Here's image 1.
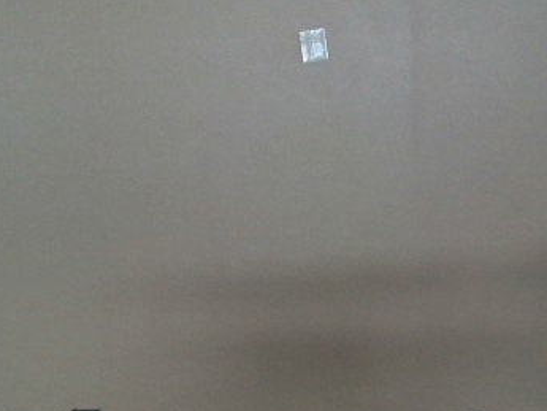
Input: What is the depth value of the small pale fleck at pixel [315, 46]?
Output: 0.575 m.
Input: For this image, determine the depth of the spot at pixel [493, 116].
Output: Depth: 0.557 m.
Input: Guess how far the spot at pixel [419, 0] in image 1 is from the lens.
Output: It's roughly 0.554 m from the lens.
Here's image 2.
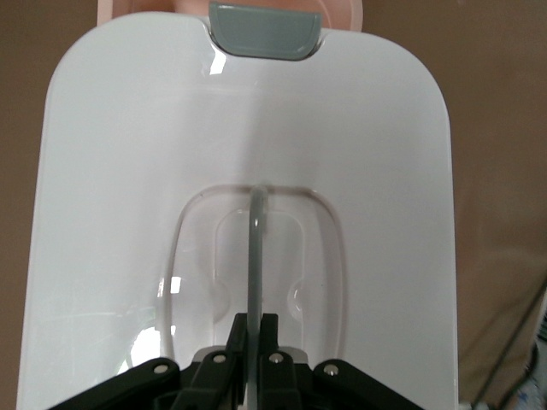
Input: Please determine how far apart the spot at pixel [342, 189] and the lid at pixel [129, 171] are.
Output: I get 0.119 m.
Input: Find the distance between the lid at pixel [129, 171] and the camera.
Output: 0.177 m or so.
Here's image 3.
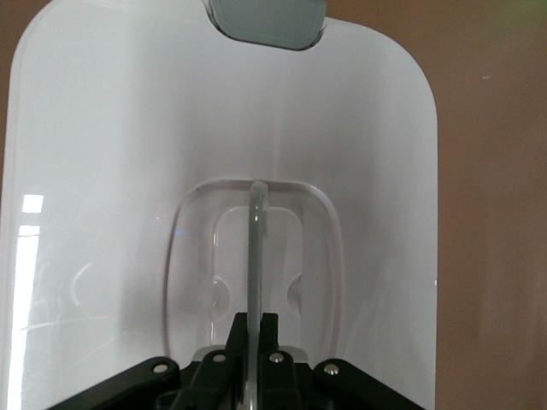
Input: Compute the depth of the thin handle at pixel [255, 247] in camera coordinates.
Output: It's about 0.174 m away.
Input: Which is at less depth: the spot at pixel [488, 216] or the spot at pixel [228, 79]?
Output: The spot at pixel [228, 79] is in front.
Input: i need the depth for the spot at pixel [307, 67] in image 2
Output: Looks like 0.187 m.
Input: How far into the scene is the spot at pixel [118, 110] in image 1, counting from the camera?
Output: Approximately 0.611 m.
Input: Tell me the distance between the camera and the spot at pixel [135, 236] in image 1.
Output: The spot at pixel [135, 236] in image 1 sits about 0.625 m away.
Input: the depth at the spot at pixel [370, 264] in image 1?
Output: The spot at pixel [370, 264] in image 1 sits about 0.592 m away.
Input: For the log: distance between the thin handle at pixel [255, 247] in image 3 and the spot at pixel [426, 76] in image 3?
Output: Around 0.339 m, point to point.
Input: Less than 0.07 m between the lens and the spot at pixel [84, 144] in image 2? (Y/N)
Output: N
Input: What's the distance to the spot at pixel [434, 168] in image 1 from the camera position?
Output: Depth: 0.571 m.
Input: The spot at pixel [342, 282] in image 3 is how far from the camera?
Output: 0.203 m from the camera.
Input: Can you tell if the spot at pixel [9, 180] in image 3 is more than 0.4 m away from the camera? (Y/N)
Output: N
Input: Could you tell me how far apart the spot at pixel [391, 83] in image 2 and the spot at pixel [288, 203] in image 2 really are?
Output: Just about 0.091 m.
